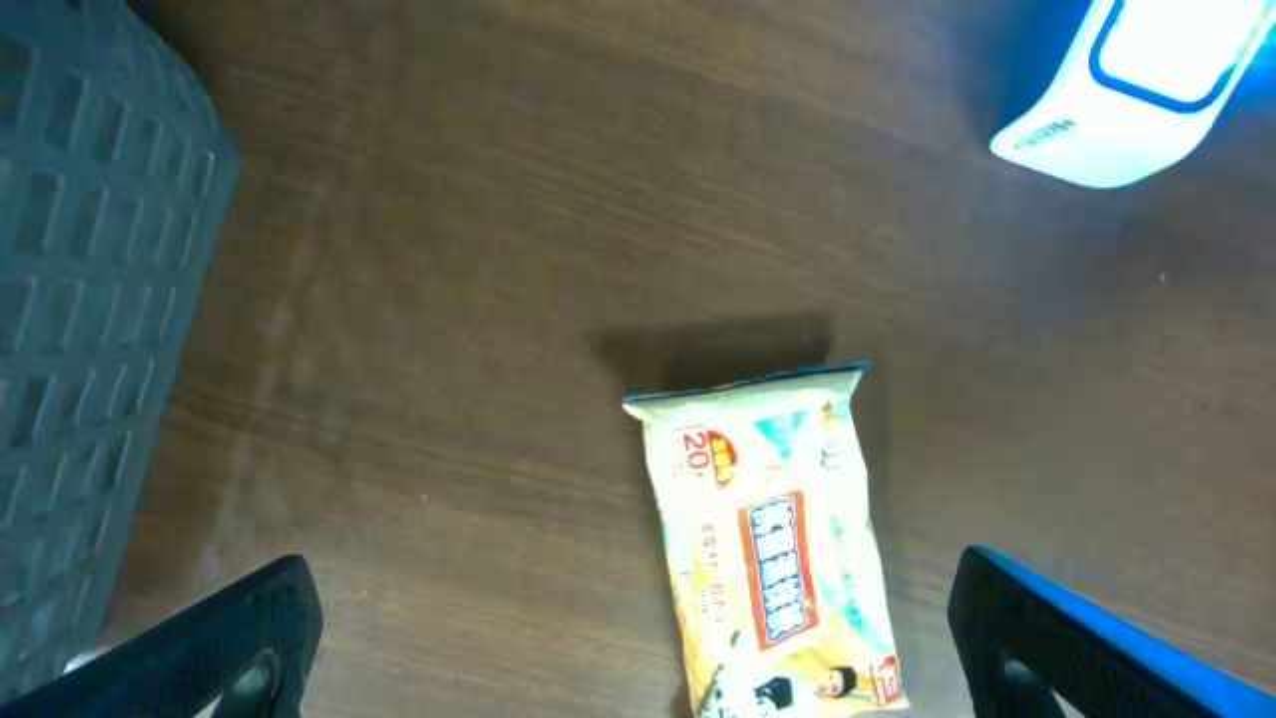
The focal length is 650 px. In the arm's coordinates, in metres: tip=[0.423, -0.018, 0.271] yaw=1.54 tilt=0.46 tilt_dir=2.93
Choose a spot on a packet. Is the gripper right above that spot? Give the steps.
Packet: pixel (754, 459)
Going straight down, the gripper lands at: (594, 414)
Error right in the picture ≈ 0.086 m
Error up in the picture ≈ -0.021 m
Picture right, in the arm's axes = (cos(yaw), sin(yaw)) = (cos(1.54), sin(1.54)) = (0.031, 1.000)
Picture up, in the arm's axes = (-sin(yaw), cos(yaw)) = (-1.000, 0.031)
Move = error right × picture right + error up × picture up = 0.086 × (0.031, 1.000) + (-0.021) × (-1.000, 0.031) = (0.024, 0.085) m
Target = tip + move = (0.423, -0.018) + (0.024, 0.085) = (0.447, 0.067) m
Distance to move = √(0.024² + 0.085²) = 0.088 m
Lined up (within 0.02 m)? 0.088 ≥ 0.02, so no
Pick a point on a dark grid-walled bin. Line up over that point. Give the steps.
Dark grid-walled bin: pixel (116, 146)
Going straight down, the gripper lands at: (594, 414)
Error right in the picture ≈ -0.181 m
Error up in the picture ≈ 0.110 m
Picture right, in the arm's axes = (cos(yaw), sin(yaw)) = (cos(1.54), sin(1.54)) = (0.031, 1.000)
Picture up, in the arm's axes = (-sin(yaw), cos(yaw)) = (-1.000, 0.031)
Move = error right × picture right + error up × picture up = -0.181 × (0.031, 1.000) + 0.110 × (-1.000, 0.031) = (-0.116, -0.178) m
Target = tip + move = (0.423, -0.018) + (-0.116, -0.178) = (0.307, -0.196) m
Distance to move = √((-0.116)² + (-0.178)²) = 0.212 m
Lined up before moving (within 0.02 m)? 0.212 ≥ 0.02, so no
